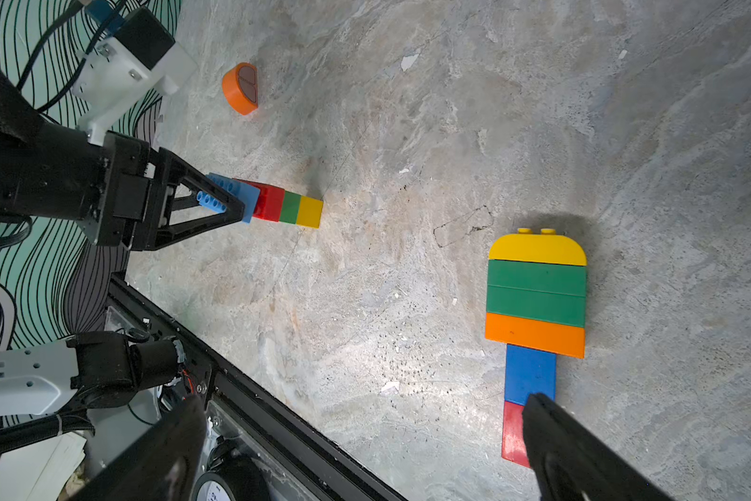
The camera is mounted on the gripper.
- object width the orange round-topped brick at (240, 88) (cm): 5.0
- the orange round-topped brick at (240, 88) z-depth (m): 0.457
